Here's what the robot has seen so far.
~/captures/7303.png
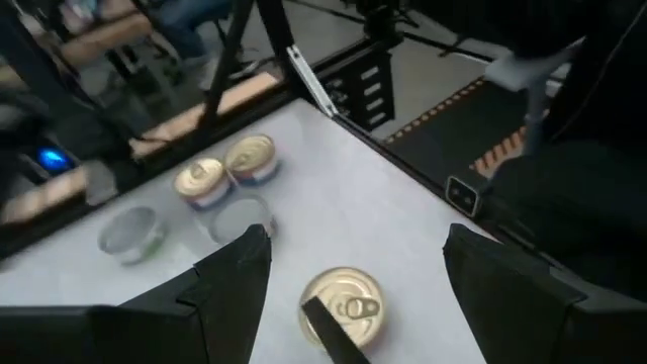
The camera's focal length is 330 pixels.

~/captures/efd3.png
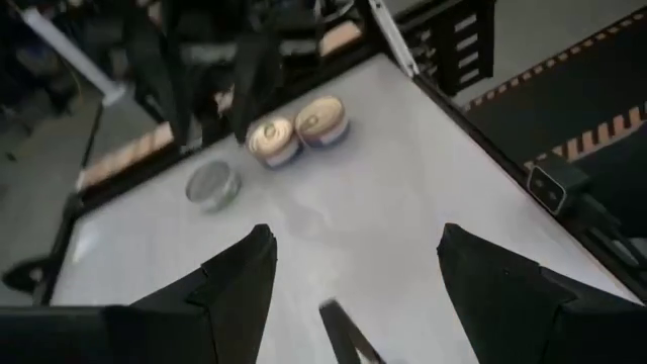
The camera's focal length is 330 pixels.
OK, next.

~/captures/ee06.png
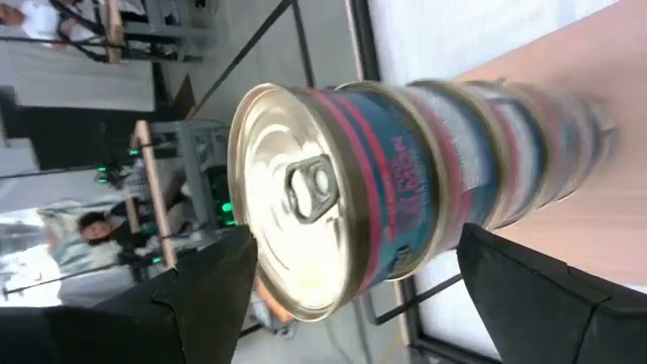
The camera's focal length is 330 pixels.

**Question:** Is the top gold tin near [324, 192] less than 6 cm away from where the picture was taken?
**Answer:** no

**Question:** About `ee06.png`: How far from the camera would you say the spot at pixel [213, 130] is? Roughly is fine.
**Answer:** The photo places the spot at pixel [213, 130] at a depth of 309 cm.

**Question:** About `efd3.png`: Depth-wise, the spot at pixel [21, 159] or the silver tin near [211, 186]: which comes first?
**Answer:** Of the spot at pixel [21, 159] and the silver tin near [211, 186], the camera is closer to the silver tin near [211, 186].

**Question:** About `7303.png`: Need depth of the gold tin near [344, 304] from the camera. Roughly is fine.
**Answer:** The camera sees the gold tin near [344, 304] at a depth of 34 cm.

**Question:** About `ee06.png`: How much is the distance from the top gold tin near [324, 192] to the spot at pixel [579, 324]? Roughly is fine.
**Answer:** The distance of the top gold tin near [324, 192] from the spot at pixel [579, 324] is about 6 cm.

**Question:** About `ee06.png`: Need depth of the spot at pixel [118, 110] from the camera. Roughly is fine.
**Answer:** The estimated depth of the spot at pixel [118, 110] from the camera is 350 cm.

